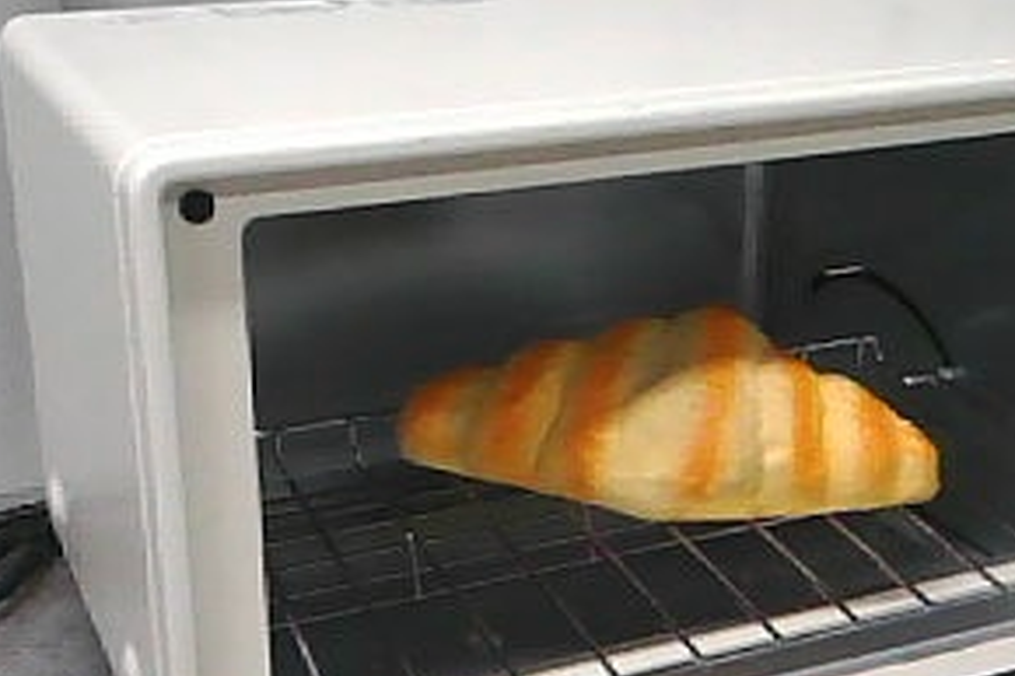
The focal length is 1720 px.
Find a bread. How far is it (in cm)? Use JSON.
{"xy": [670, 418], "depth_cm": 47.1}
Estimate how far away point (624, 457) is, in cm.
47.0
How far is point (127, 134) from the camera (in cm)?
38.3
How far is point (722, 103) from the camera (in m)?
0.423
